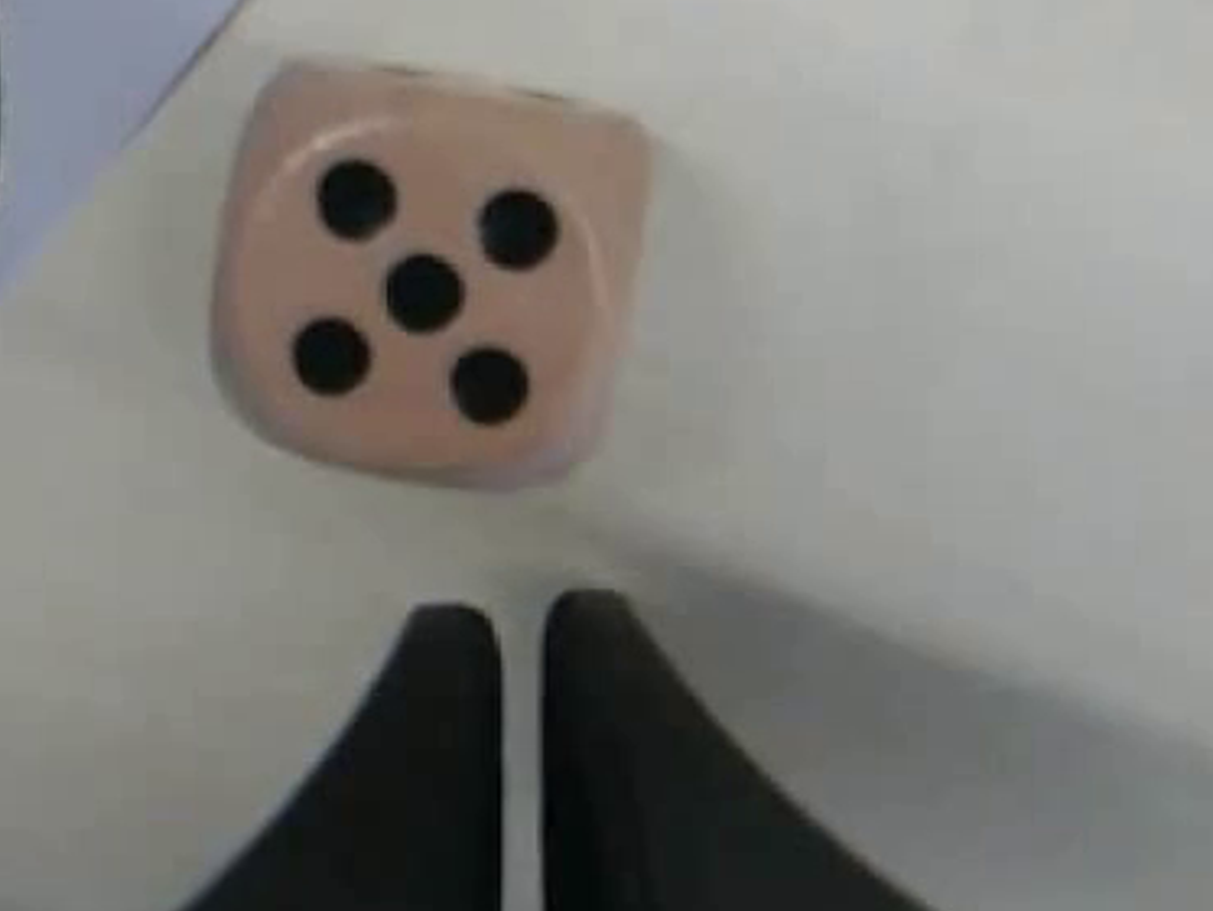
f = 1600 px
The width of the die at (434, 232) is 2.9 cm.
